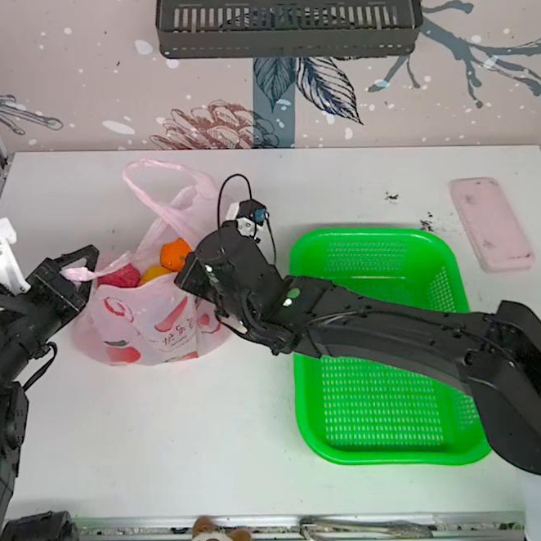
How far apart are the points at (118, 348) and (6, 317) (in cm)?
26.9
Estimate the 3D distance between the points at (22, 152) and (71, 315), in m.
0.74
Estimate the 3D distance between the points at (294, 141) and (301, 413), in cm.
63.6
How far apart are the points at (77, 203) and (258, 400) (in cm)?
55.7
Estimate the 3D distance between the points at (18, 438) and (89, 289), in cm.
18.7
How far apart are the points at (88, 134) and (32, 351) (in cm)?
72.0
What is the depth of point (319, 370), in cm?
93.2
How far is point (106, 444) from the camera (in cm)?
89.7
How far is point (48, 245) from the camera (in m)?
1.10
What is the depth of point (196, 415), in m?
0.89
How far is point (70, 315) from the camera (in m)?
0.64
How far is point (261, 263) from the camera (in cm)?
67.3
